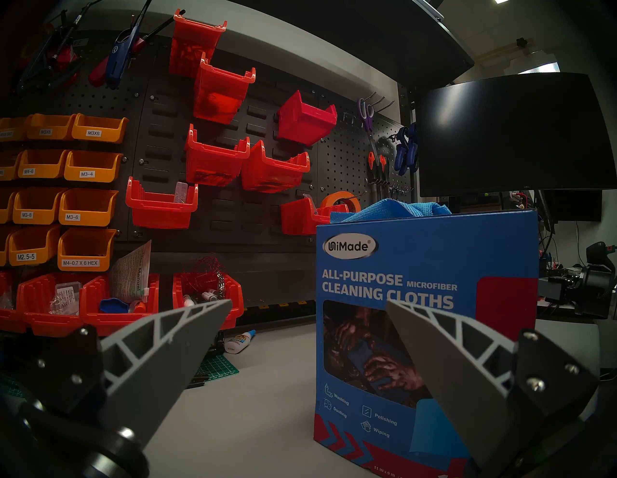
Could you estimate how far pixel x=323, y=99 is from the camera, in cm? 70.2
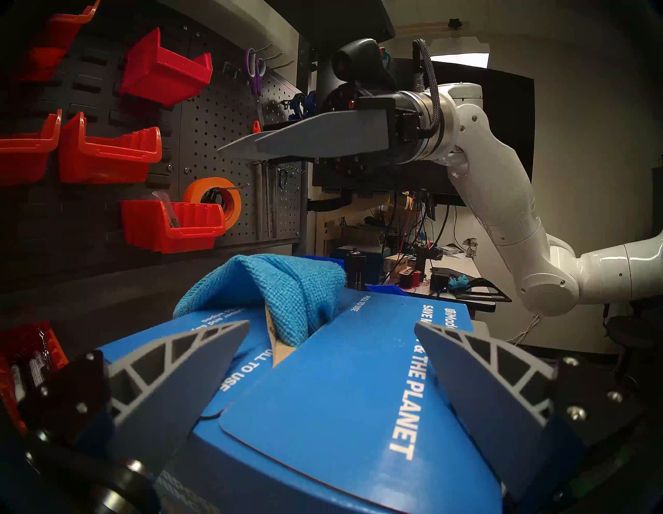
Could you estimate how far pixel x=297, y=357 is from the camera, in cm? 11.9
